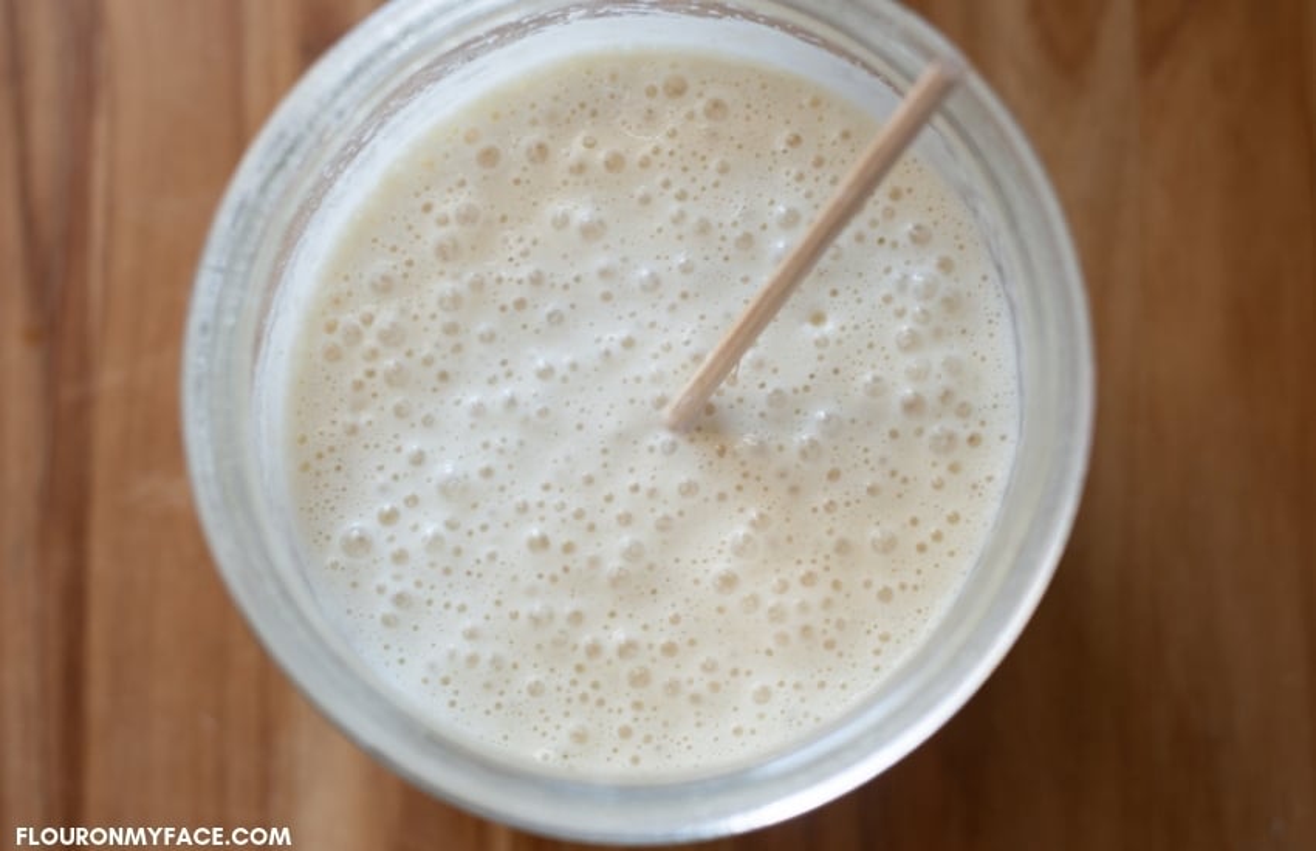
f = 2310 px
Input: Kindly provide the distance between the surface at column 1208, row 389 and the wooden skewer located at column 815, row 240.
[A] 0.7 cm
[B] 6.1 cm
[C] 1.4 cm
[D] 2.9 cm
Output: B
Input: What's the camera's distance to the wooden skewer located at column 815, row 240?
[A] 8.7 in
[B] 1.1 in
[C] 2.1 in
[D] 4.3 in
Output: A
